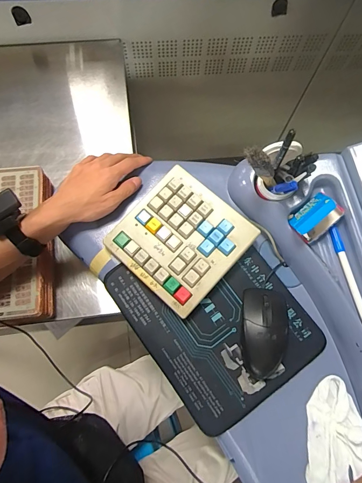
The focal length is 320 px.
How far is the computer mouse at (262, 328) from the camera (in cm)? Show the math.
Endpoints: (262, 288), (262, 380)
True span ≈ 11.7 cm
Span in the image = 380 - 288 = 92 px
Depth = focal length × true span / span in the image = 320 × 11.7 / 92 = 40.7 cm
